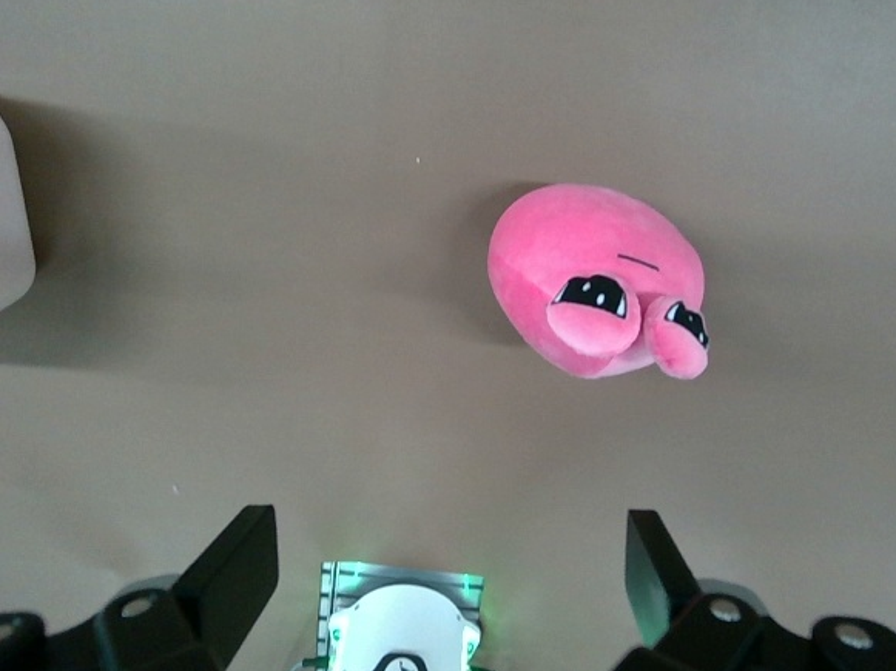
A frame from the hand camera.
[request] Let me know whether the toy at (594, 273) exceeds 0.34 m in width. Answer yes or no.
[reply] No
[request] So how far away from us is the toy at (594, 273) in this picture? (Unit: m)
[reply] 0.428
